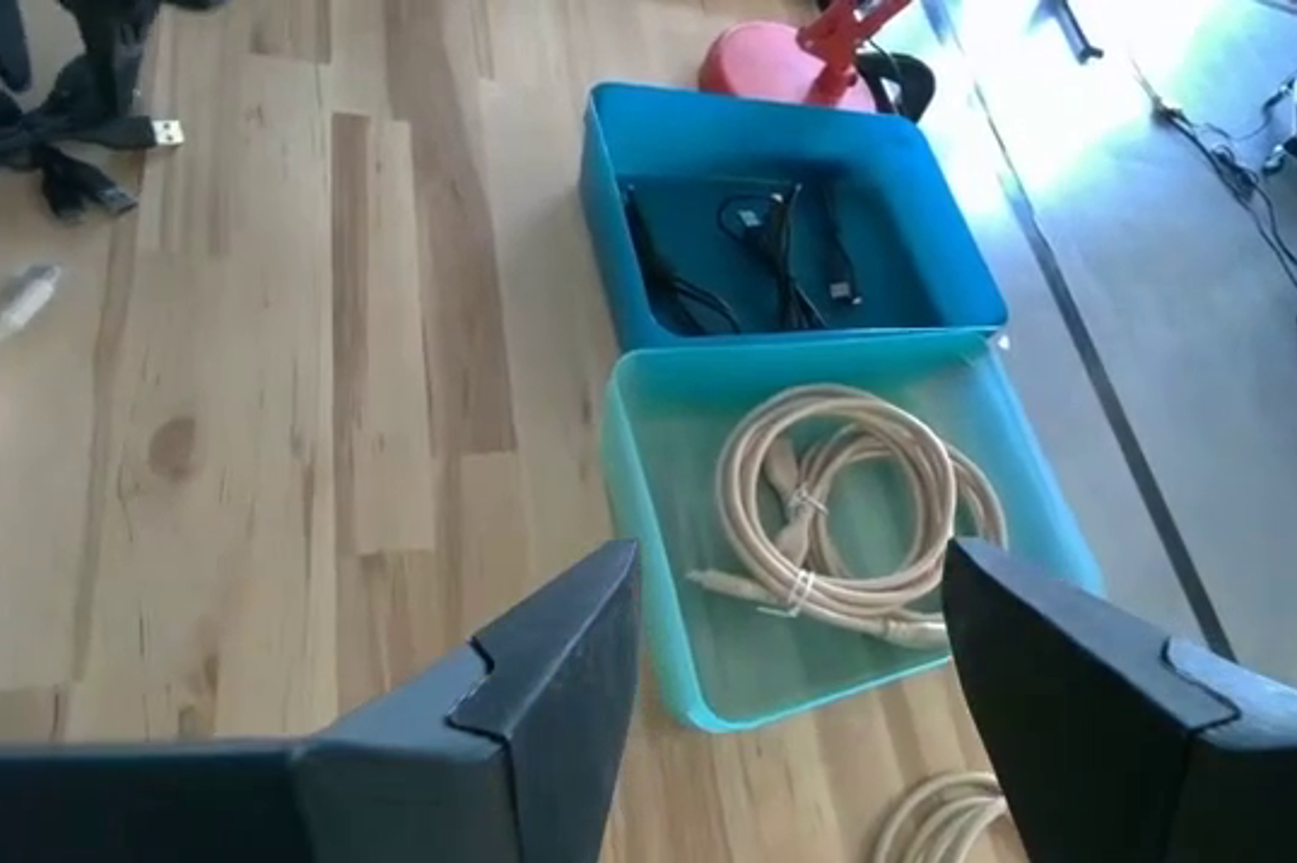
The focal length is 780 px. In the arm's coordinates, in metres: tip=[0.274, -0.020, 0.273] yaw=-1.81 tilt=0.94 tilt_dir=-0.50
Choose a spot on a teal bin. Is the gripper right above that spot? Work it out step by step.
Teal bin: pixel (750, 664)
Spot straight below the gripper: (541, 787)
Offset right in the picture ~ 0.102 m
Offset up in the picture ~ 0.064 m
Picture right, in the arm's axes = (cos(yaw), sin(yaw)) = (cos(-1.81), sin(-1.81)) = (-0.237, -0.972)
Picture up, in the arm's axes = (-sin(yaw), cos(yaw)) = (0.972, -0.237)
Move = offset right * picture right + offset up * picture up = 0.102 * (-0.237, -0.972) + 0.064 * (0.972, -0.237) = (0.038, -0.114) m
New position = tip + move = (0.274, -0.020) + (0.038, -0.114) = (0.312, -0.134) m
Distance to move = sqrt(0.038**2 + (-0.114)**2) = 0.120 m
Lined up (within 0.02 m)? 0.120 >= 0.02, so no
